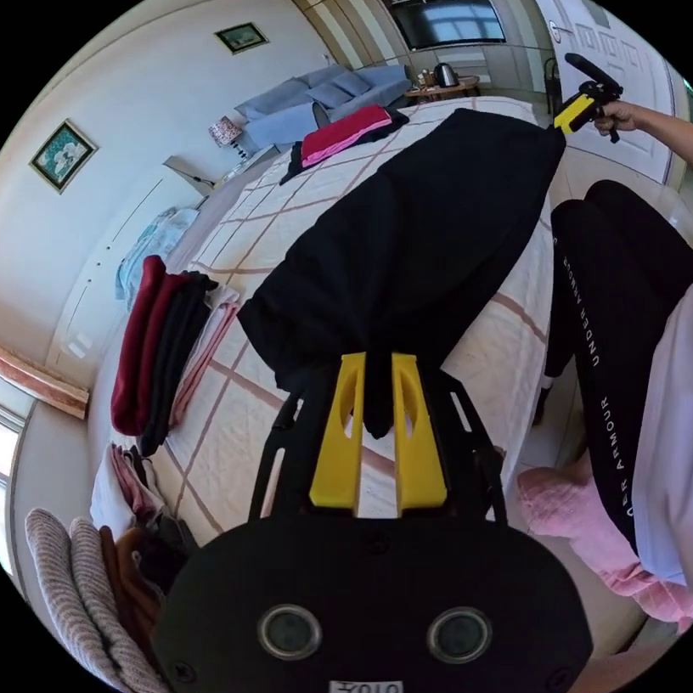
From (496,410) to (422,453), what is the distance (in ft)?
0.536

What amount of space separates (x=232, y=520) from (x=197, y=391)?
0.237 m

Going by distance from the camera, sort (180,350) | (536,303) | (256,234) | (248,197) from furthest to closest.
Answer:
(248,197) → (256,234) → (180,350) → (536,303)

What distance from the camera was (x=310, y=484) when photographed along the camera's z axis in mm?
64

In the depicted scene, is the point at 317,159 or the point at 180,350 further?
the point at 317,159

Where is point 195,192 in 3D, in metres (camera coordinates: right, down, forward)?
(-1.373, -1.383, 1.643)

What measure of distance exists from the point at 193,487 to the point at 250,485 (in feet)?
0.477

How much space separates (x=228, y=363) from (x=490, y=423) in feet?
1.208

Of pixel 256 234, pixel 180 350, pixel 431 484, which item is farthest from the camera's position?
pixel 256 234

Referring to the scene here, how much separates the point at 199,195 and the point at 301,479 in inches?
98.83

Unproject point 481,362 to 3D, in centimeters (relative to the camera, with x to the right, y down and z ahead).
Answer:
(12.5, 1.3, 19.8)

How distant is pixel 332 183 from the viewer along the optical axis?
486mm

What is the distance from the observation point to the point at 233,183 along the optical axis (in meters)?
1.243

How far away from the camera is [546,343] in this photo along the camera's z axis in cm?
22.4

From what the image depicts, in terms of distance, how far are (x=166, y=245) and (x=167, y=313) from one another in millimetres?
1578

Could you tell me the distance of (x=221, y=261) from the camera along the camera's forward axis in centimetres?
59.5

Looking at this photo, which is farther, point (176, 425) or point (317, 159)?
point (317, 159)

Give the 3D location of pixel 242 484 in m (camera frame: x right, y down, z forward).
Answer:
(-0.129, 0.163, 0.243)

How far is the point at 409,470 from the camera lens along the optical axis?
6.5 centimetres

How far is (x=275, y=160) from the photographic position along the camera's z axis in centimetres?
95.0

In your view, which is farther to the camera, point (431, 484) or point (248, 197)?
point (248, 197)

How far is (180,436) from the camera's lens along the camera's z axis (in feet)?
1.157

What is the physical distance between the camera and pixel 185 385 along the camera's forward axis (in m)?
0.376
